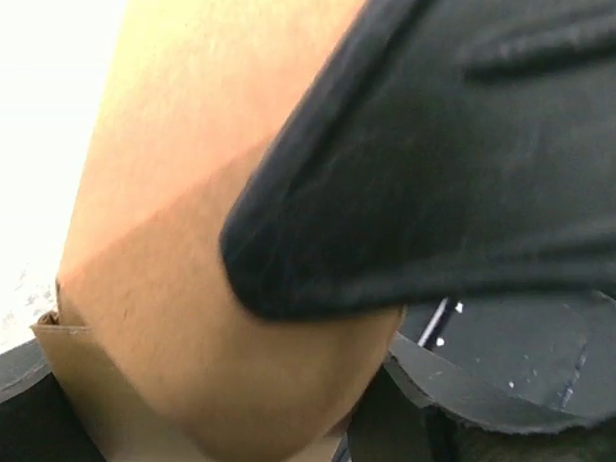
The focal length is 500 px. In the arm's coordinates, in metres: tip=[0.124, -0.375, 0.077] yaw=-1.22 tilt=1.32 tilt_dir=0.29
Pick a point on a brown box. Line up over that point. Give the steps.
Brown box: pixel (205, 402)
Going straight down, the gripper lands at: (210, 351)
Error right in the image ≈ -0.015 m
Error up in the image ≈ -0.036 m
Image right, in the arm's axes = (cos(yaw), sin(yaw)) = (cos(-1.22), sin(-1.22)) = (0.344, -0.939)
Image up, in the arm's axes = (-sin(yaw), cos(yaw)) = (0.939, 0.344)
Move = error right · image right + error up · image up = -0.015 · (0.344, -0.939) + (-0.036) · (0.939, 0.344) = (-0.039, 0.002) m
Target = tip + move = (0.124, -0.375) + (-0.039, 0.002) = (0.085, -0.373) m
Distance to move = √((-0.039)² + 0.002²) = 0.039 m
Lined up before moving (within 0.02 m)? 0.039 ≥ 0.02, so no
